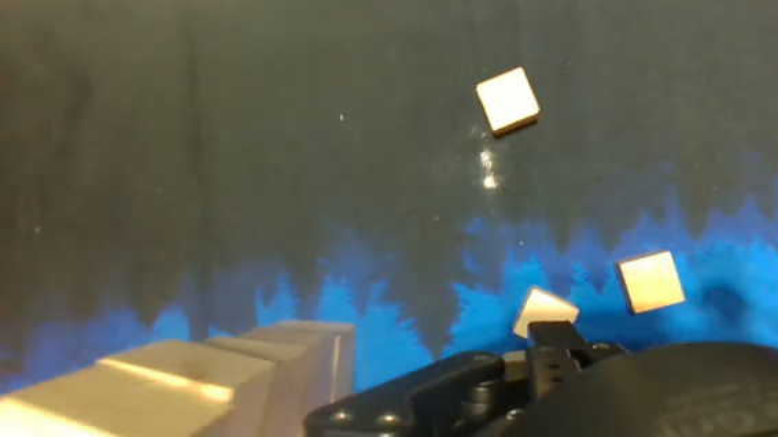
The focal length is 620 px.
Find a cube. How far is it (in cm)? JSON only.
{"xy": [224, 376], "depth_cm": 23.4}
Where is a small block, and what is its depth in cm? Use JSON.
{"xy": [544, 307], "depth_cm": 36.9}
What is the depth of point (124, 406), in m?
0.19
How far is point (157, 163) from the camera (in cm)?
42.8
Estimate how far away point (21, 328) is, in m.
0.43
